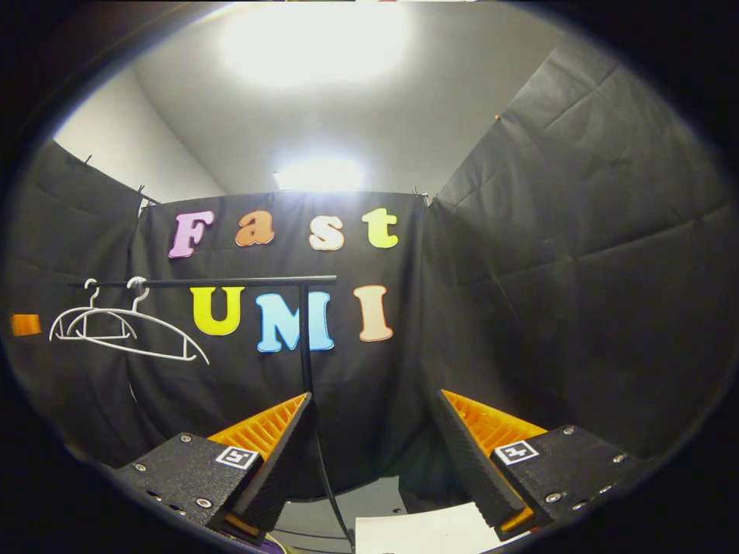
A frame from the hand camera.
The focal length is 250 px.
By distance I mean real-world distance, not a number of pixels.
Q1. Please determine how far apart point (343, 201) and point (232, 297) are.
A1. 87.2 cm

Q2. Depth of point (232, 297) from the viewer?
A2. 108.2 cm

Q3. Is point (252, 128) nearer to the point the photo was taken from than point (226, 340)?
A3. No

